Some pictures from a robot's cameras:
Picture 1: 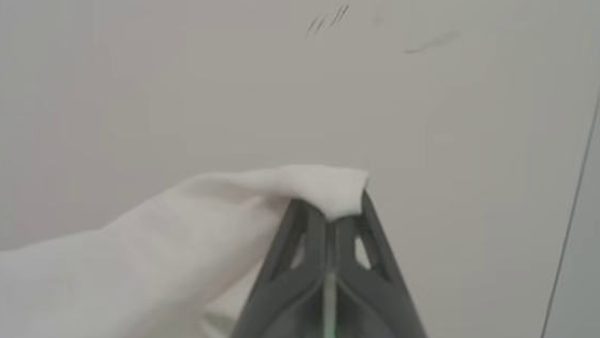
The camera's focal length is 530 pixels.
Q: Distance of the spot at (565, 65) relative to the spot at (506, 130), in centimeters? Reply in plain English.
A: Close to 7.7 cm.
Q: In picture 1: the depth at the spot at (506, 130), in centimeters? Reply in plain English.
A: I'd estimate 45.5 cm.
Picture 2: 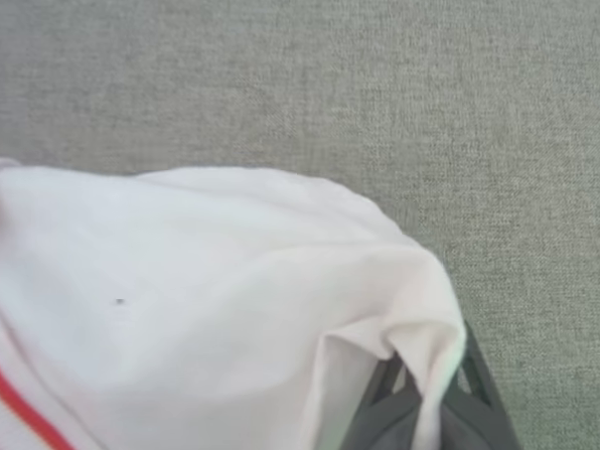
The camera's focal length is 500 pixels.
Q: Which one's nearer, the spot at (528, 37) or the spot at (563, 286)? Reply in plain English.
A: Closer: the spot at (563, 286)
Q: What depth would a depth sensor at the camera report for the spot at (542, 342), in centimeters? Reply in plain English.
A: Approximately 14.3 cm.
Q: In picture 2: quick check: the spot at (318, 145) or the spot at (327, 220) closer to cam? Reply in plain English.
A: The spot at (327, 220) is nearer.
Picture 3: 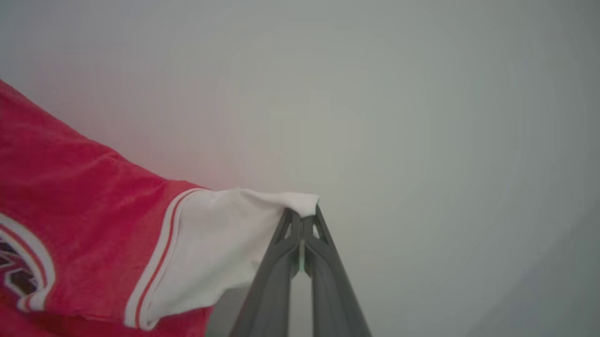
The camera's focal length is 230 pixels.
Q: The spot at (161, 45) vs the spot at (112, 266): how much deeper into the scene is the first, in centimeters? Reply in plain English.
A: Around 3.0 cm, I think.
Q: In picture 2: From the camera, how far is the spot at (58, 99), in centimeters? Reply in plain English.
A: Approximately 19.2 cm.
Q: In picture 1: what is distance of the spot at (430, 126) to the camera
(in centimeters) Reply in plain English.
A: Somewhere near 44.9 cm.
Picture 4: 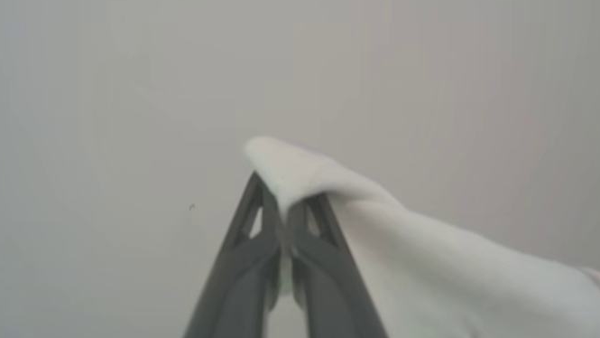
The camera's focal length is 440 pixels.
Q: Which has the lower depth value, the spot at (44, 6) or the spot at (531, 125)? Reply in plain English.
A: The spot at (44, 6), it seems.
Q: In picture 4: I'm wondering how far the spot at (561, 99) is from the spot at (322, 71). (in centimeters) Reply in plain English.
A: That's roughly 22.7 cm.
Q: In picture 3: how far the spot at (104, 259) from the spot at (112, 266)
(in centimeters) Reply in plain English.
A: ~1.0 cm
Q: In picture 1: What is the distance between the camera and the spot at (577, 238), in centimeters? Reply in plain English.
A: Approximately 47.9 cm.
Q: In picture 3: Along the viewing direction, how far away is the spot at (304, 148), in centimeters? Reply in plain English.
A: Depth: 21.2 cm.
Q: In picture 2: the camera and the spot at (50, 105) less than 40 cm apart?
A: yes
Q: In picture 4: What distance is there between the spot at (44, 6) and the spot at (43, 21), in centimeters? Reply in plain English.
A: The distance is about 1.3 cm.
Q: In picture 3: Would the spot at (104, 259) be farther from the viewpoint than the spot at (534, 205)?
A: no
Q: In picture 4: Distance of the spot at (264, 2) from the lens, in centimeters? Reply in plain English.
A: Its depth is about 35.1 cm.
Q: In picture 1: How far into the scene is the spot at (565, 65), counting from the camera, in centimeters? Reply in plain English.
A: The camera is 44.9 cm from the spot at (565, 65).
